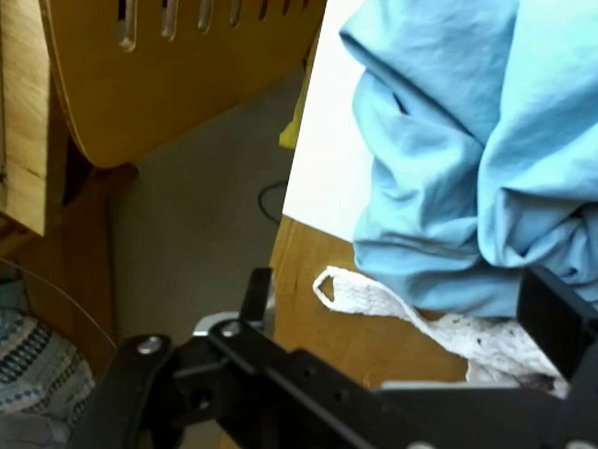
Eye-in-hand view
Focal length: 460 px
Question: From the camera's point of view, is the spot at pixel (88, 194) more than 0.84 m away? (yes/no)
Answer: Yes

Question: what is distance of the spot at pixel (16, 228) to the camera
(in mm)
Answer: About 1183 mm

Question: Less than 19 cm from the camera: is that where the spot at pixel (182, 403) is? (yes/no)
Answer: Yes

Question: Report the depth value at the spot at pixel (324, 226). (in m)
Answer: About 0.359 m

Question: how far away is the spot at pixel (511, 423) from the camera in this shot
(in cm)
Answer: About 8.4 cm

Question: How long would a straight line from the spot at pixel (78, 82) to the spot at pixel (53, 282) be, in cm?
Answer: About 123.9 cm

